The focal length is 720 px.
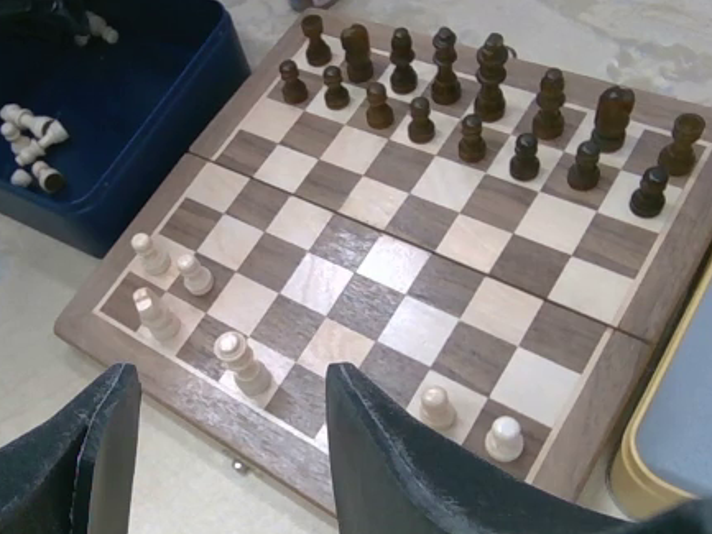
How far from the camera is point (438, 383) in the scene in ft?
1.16

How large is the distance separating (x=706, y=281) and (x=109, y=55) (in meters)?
0.45

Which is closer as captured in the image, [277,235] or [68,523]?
[68,523]

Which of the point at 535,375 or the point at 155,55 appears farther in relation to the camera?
the point at 155,55

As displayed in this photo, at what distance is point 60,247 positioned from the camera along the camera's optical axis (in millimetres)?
465

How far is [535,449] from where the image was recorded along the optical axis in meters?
0.33

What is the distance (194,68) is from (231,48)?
0.03m

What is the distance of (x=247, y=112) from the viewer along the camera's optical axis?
464 mm

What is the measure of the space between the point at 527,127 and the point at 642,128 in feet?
0.19

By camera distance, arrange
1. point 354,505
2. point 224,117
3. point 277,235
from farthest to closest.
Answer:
point 224,117
point 277,235
point 354,505

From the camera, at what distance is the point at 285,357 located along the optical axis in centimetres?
37.2

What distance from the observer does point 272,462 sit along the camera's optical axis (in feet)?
1.13

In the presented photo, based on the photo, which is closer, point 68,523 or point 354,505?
point 68,523

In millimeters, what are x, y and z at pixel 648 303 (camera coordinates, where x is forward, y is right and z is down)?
(361, 135, 18)

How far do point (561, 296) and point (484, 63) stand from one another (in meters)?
0.13

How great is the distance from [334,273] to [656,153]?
0.586 ft

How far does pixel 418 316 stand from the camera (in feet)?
1.23

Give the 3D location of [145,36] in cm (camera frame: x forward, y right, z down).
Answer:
(54.2, -16.3, -17.8)

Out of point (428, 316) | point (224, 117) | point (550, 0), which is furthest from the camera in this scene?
point (550, 0)

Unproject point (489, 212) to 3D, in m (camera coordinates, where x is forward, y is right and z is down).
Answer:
(0.399, 0.069, -0.028)

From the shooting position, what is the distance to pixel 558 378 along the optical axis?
347 mm

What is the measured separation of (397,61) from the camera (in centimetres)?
43.8

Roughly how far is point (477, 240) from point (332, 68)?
5.64 inches
